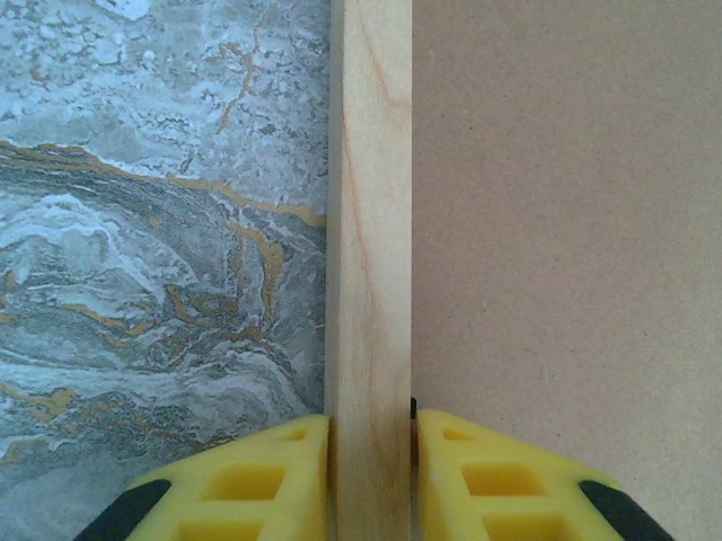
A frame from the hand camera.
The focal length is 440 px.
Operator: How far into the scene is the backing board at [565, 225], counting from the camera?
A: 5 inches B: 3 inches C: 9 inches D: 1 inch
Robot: A
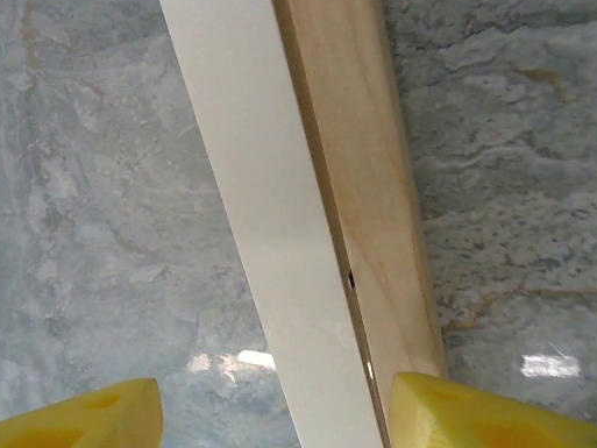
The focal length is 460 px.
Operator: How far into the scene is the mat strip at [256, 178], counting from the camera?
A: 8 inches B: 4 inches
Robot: B
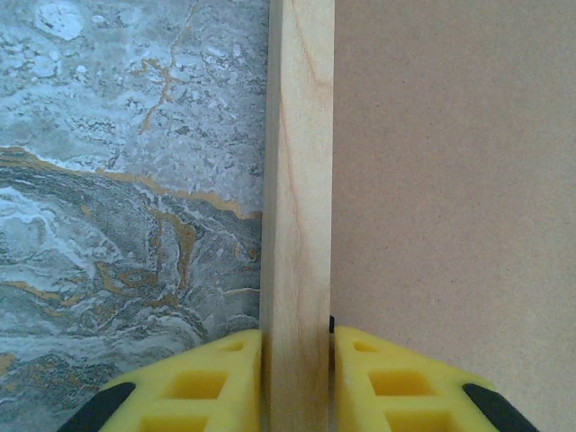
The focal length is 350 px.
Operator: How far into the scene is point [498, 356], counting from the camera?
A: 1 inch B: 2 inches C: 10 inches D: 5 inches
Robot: D
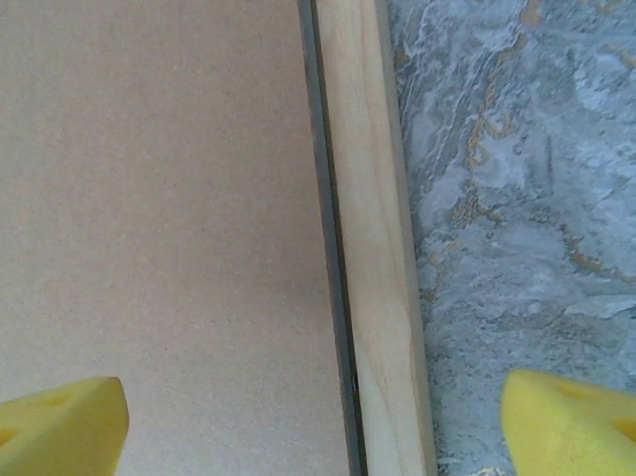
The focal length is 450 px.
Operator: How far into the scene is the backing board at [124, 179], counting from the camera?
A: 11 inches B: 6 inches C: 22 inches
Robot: B
